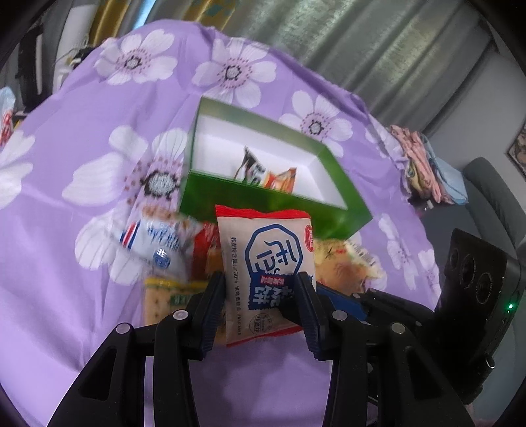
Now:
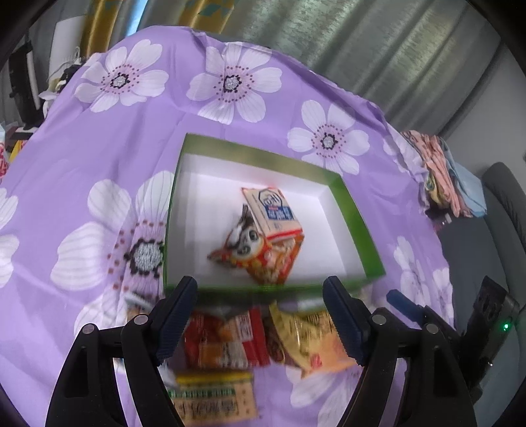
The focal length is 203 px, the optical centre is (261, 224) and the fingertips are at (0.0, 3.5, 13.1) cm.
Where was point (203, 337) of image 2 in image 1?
[212, 243]
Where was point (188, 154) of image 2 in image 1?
[202, 116]
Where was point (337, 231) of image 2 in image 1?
[324, 191]
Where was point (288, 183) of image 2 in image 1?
[283, 151]
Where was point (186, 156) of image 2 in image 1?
[200, 117]
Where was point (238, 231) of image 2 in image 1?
[243, 170]
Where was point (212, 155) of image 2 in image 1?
[221, 118]
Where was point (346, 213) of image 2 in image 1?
[333, 174]
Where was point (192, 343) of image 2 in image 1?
[201, 248]
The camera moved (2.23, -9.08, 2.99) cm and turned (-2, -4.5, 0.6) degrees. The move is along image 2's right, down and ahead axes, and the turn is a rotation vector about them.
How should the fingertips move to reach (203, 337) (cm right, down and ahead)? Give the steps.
Same point in image 1: (212, 243)
Lens distortion: too large to triangulate
Depth ≈ 15.7 cm
Right of the camera ≈ -5.2 cm
Down from the camera ≈ 10.1 cm
From the fingertips = (right, down, depth) - fingertips = (-5.2, 10.1, 15.7) - (0.0, 3.5, 13.1) = (-5.2, 6.6, 2.6) cm
Would the fingertips close on that exact spot? no
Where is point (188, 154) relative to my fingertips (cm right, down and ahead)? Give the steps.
Same point in image 1: (202, 116)
Lens distortion: too large to triangulate
Depth ≈ 25.9 cm
Right of the camera ≈ -10.1 cm
Down from the camera ≈ -9.8 cm
From the fingertips = (right, down, depth) - fingertips = (-10.1, -9.8, 25.9) - (0.0, 3.5, 13.1) = (-10.1, -13.3, 12.8) cm
Would the fingertips close on that exact spot? no
